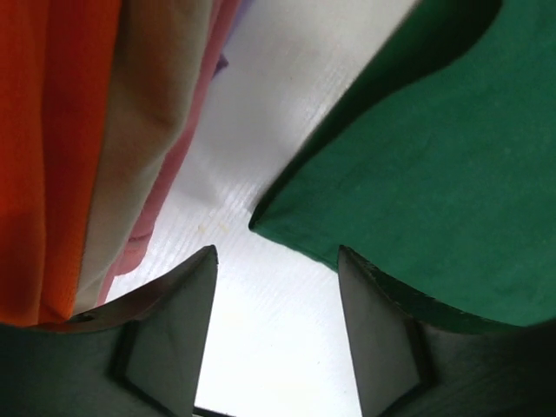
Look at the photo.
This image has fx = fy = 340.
Q1. camera to point (433, 185) distance pls
A1. Point (433, 185) sits about 17.8 cm away.

Q2. How long would a straight line from point (433, 185) to point (419, 224) be?
A2. Looks like 2.4 cm.

Q3. From the camera's point of view, is point (284, 138) more than 9.4 cm away? Answer yes or no.
A3. Yes.

Q4. Report the depth value at point (49, 261).
A4. Close to 8.2 cm.

Q5. Quick one: depth of point (403, 343)?
A5. 6.9 cm.

Q6. how far is point (282, 232) from point (49, 261) in real life
A6. Just about 11.5 cm.

Q7. what depth is point (419, 224) at
A7. I'd say 19.0 cm.

Q8. Please tell me the depth of point (282, 232) as seen from the camera.
A8. About 18.2 cm.

